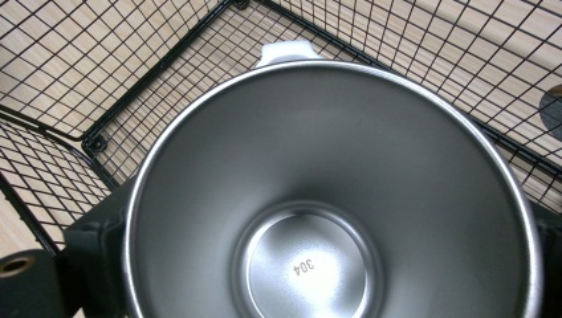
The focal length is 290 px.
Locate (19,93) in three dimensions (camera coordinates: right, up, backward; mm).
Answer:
(-249, 62, -272)

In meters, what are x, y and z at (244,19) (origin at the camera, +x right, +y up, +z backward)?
(-0.033, 0.126, -0.260)

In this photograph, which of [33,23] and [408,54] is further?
[33,23]

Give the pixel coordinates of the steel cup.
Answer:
(332, 192)

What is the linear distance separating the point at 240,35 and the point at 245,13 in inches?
0.94

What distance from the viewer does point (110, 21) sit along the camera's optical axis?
0.924ft

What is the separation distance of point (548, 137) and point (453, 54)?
8.4cm

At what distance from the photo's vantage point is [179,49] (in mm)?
256

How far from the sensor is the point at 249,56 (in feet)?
0.811

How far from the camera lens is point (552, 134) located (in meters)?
0.192

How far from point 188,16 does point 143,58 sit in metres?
0.058

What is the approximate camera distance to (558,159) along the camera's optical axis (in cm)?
18.5

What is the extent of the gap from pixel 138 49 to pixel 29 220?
0.641 ft

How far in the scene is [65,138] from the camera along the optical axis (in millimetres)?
236

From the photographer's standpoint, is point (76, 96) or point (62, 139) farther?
point (76, 96)

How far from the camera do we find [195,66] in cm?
25.0

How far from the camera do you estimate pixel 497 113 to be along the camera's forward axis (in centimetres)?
19.7

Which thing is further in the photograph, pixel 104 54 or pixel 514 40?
pixel 104 54
